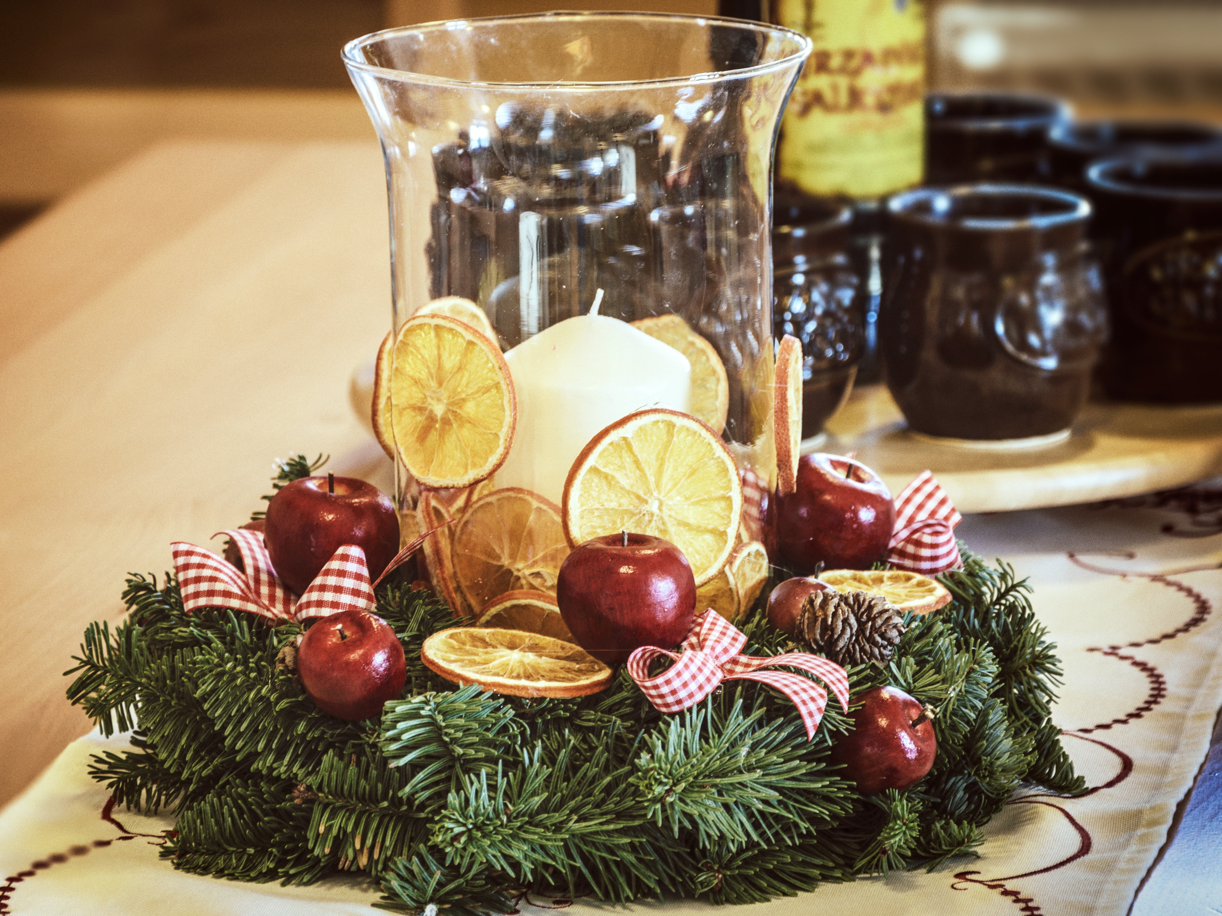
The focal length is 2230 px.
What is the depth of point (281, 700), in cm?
79.8
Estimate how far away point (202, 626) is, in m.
0.85
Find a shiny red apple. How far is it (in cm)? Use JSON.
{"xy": [627, 595], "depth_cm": 78.6}
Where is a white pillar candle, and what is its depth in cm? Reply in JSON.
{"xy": [584, 393], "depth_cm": 83.5}
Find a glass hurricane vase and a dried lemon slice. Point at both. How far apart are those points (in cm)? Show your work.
Glass hurricane vase: at (581, 225), depth ≈ 82.6 cm
Dried lemon slice: at (514, 662), depth ≈ 80.4 cm
Difference across the image ≈ 16.2 cm
Depth difference = 82.6 - 80.4 = 2.2 cm
Distance = √(difference across the image² + depth difference²) = √(16.2² + 2.2²) = 16.3 cm
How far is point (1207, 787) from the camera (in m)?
0.84
